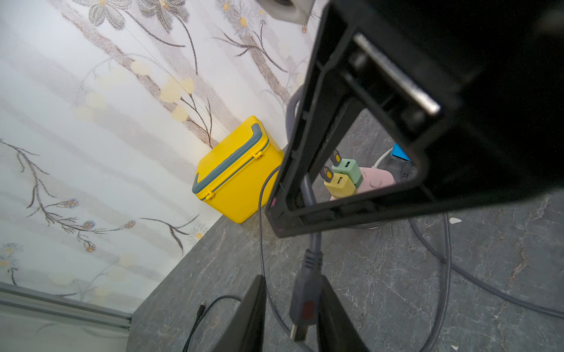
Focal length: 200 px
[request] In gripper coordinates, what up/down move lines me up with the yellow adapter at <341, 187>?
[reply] Down: 7.1 cm
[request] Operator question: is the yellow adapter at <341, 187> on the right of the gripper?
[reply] Yes
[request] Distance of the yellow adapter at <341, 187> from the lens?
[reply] 31.2 cm
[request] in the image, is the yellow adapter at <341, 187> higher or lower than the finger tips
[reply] Higher
